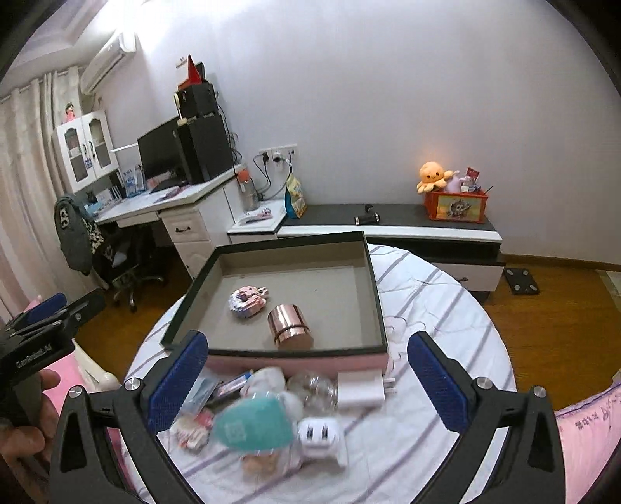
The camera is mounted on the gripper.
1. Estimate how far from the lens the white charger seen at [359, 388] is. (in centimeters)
Around 22.1 centimeters.
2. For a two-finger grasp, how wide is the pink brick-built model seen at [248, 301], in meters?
Close to 0.066 meters.
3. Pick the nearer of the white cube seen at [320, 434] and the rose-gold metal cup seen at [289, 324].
The closer one is the white cube.
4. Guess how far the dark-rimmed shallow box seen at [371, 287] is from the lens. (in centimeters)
Looks like 30.8 centimeters.
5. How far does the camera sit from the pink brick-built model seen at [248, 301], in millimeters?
That's 346 millimeters.
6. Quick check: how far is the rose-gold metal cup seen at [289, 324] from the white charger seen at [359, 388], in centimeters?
They're about 11.0 centimeters apart.
